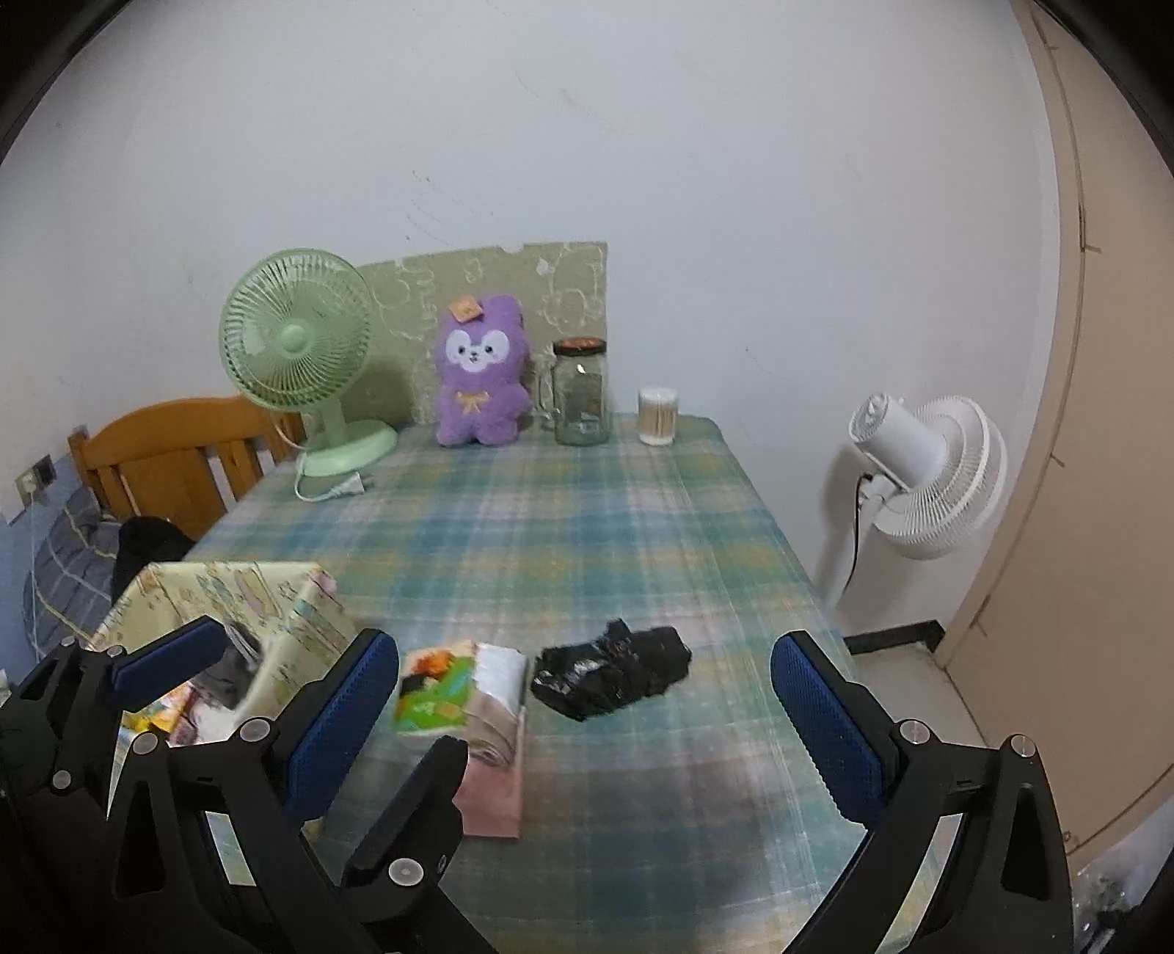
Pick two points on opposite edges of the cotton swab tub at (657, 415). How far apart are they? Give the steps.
Actual size ≈ 8.2 cm
Opposite edges: (657, 446), (659, 387)
Size in the image = √((659 - 657)² + (446 - 387)²) = 59 px
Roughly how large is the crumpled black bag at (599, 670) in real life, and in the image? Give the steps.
Actual size ≈ 10.4 cm
Opposite edges: (532, 696), (682, 640)
Size in the image = √((682 - 532)² + (696 - 640)²) = 160 px
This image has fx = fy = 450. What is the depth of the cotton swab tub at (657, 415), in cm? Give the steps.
Depth = focal length · actual size / size in the image = 450 · 8.2 / 59 = 62.5 cm
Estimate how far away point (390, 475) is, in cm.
56.4
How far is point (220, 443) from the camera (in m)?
0.687
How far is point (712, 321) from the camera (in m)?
0.641
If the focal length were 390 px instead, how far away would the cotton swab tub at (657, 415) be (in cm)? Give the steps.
Depth = focal length · actual size / size in the image = 390 · 8.2 / 59 = 54.2 cm
